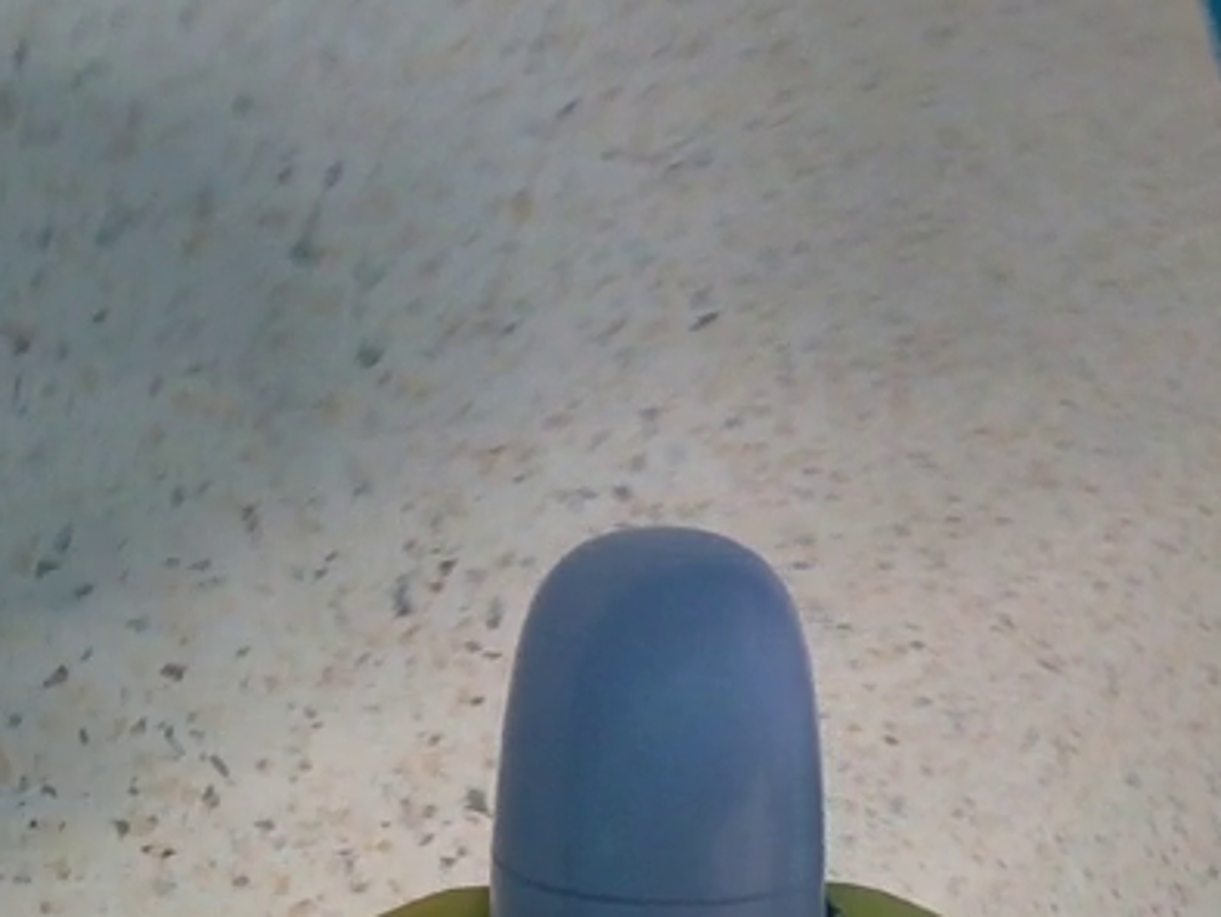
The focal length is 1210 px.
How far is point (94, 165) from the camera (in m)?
0.158
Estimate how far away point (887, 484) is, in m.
0.258
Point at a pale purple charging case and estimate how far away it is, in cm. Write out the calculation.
Location: (661, 803)
Edges: (491, 890), (825, 890)
Size in pixels = 825 - 491 = 334 px
Actual size ~ 2.1 cm
Depth = focal length * actual size / size in pixels = 1210 * 2.1 / 334 = 7.6 cm
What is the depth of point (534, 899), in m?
0.073
